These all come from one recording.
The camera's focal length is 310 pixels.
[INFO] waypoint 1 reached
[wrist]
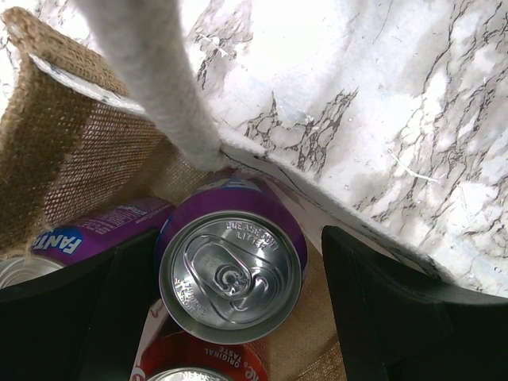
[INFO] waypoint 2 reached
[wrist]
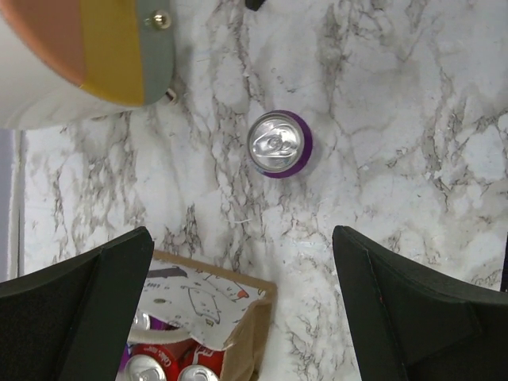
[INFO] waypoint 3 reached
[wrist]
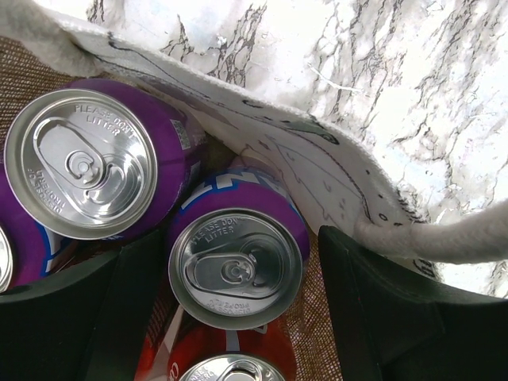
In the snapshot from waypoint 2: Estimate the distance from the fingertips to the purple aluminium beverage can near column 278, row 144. 5.9 inches
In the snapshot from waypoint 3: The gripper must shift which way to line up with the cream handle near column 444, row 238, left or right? Right
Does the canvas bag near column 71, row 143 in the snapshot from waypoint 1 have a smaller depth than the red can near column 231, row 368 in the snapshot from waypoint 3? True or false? True
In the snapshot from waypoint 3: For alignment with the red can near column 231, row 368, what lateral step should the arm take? 0.2 inches to the left
